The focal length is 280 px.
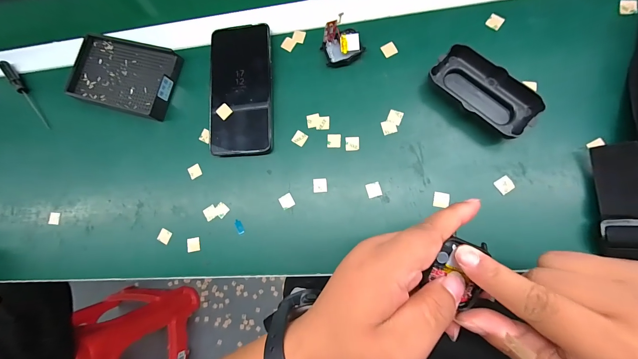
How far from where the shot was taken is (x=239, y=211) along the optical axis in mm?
328

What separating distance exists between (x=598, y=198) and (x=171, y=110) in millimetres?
488

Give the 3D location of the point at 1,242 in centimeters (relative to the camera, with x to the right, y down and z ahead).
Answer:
(-44.4, 8.8, 38.5)

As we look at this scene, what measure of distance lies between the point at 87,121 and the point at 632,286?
1.822 ft

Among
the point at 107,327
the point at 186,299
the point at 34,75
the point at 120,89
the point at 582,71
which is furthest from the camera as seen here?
the point at 186,299

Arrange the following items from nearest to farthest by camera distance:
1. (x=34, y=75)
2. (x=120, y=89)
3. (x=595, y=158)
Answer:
(x=595, y=158)
(x=120, y=89)
(x=34, y=75)

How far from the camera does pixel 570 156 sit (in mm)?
285

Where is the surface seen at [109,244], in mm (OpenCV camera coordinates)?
(-266, 83, 350)

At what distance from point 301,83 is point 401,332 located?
0.281 metres

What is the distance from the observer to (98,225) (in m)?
0.356

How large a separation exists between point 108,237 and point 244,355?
9.67 inches

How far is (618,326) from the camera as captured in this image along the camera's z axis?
0.134m

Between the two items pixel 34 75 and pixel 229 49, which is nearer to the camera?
pixel 229 49

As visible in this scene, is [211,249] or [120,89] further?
[120,89]

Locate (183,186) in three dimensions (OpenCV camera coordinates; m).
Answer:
(-0.170, 0.009, 0.347)

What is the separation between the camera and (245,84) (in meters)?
0.339

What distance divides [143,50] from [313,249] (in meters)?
0.338

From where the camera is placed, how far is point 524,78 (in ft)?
1.013

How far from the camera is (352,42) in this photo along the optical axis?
32.1 cm

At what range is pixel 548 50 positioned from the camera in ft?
1.001

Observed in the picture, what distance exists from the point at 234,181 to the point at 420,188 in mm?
215

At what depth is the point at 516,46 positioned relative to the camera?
1.017ft

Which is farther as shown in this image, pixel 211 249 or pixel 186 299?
pixel 186 299
